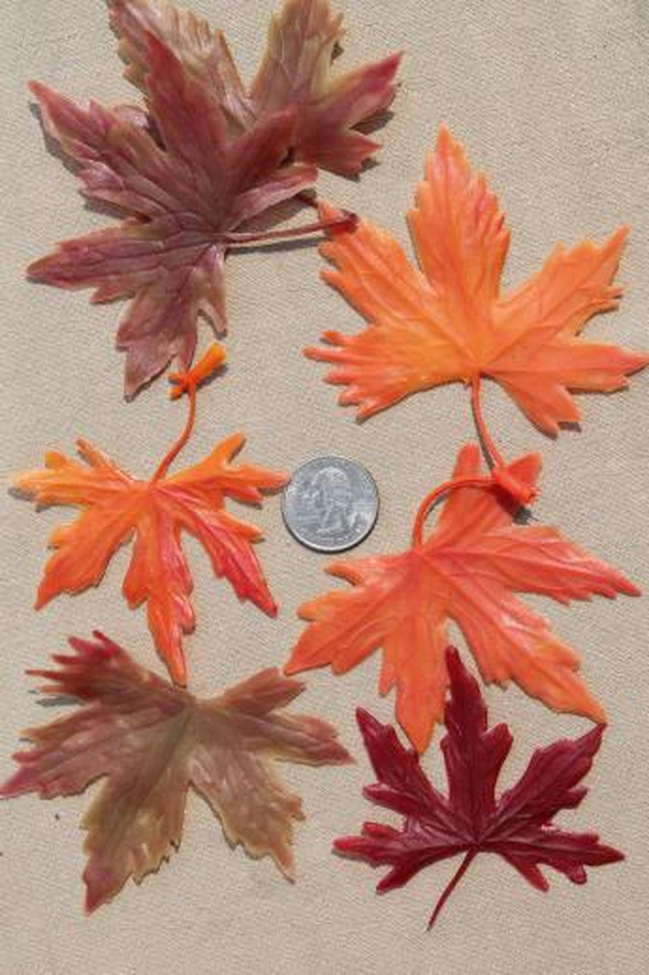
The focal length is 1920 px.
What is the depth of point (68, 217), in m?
0.491
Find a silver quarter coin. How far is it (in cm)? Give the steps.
Pixel: (330, 505)
Endpoints: (288, 527), (373, 480)
Span in pixels = √((373 - 288)² + (527 - 480)²) = 97 px
Actual span ≈ 2.4 cm
Depth = focal length × actual span / span in pixels = 1920 × 2.4 / 97 = 47.5 cm
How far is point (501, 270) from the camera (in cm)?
47.8
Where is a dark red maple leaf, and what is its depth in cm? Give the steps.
Pixel: (164, 207)
Endpoints: (134, 392), (183, 64)
Span in pixels = √((183 - 134)² + (392 - 64)²) = 332 px
Actual span ≈ 8.3 cm
Depth = focal length × actual span / span in pixels = 1920 × 8.3 / 332 = 48.0 cm
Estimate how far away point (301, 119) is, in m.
0.478
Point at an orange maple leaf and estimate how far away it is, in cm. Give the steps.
Pixel: (463, 599)
Endpoints: (290, 659), (614, 569)
Span in pixels = √((614 - 290)² + (659 - 569)²) = 336 px
Actual span ≈ 8.3 cm
Depth = focal length × actual span / span in pixels = 1920 × 8.3 / 336 = 47.4 cm
